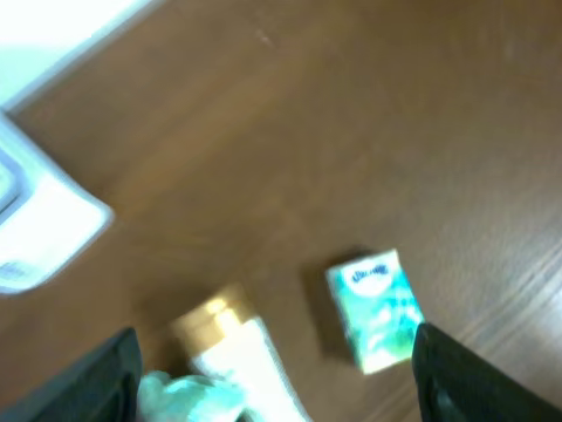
Operator: what's the real distance the surface at x=274, y=34 to the surface at x=273, y=134
Tell me briefly.
Robot: 3.7 inches
Operator: How much farther from the camera is the surface at x=273, y=134 than the surface at x=118, y=369? Tell me briefly.
Robot: By about 9.4 inches.
Operator: Find out if the surface at x=50, y=39 is farther than 20 inches from the camera
Robot: No.
